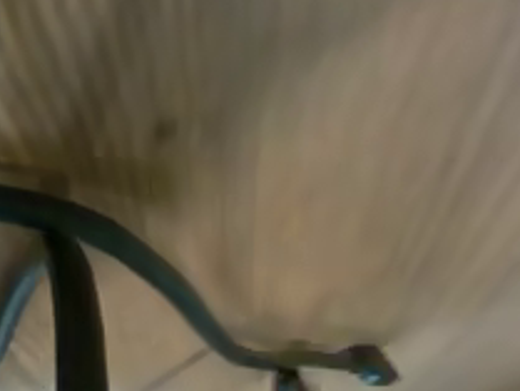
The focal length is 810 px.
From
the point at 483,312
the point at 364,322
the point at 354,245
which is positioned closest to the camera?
the point at 354,245

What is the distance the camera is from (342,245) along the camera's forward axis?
20.8 centimetres

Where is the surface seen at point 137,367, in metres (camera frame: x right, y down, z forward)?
(-0.035, 0.049, 0.228)

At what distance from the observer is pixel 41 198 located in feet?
0.41

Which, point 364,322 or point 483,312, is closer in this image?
point 364,322

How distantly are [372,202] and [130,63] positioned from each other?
0.09 metres

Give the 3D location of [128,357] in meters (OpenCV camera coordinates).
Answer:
(-0.036, 0.044, 0.216)

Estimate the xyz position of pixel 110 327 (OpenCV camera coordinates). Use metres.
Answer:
(-0.036, 0.032, 0.192)

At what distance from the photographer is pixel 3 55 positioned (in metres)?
0.10

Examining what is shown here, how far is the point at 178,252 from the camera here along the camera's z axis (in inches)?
6.74

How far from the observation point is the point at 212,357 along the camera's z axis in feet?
0.82

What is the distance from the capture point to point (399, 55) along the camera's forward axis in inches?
5.59

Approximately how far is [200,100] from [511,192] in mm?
125

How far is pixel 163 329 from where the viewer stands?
0.21 m

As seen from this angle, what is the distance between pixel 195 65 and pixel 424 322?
221 mm

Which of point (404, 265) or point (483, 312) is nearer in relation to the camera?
point (404, 265)

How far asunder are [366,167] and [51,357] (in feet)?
0.29

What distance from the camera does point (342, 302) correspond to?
0.25m

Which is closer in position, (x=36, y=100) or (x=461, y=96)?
(x=36, y=100)

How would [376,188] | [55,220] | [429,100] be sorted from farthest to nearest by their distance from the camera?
[376,188] > [429,100] > [55,220]

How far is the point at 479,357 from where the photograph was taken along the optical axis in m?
0.43

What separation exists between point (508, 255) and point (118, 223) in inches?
6.78

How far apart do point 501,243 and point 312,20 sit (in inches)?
6.25
